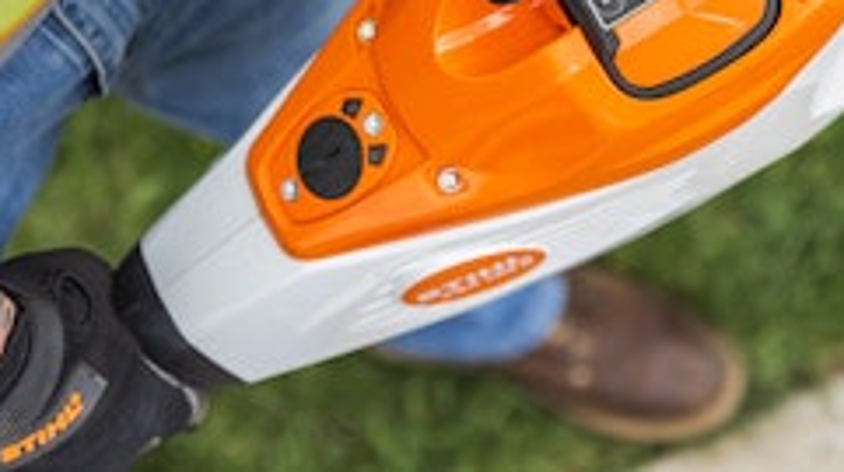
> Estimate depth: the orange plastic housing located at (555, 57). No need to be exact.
roughly 119 cm
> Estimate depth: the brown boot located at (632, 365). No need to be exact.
roughly 172 cm
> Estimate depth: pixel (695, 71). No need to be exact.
roughly 119 cm
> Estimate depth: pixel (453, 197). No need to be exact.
roughly 123 cm
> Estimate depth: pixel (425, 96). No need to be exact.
roughly 122 cm
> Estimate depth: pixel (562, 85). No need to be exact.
roughly 119 cm
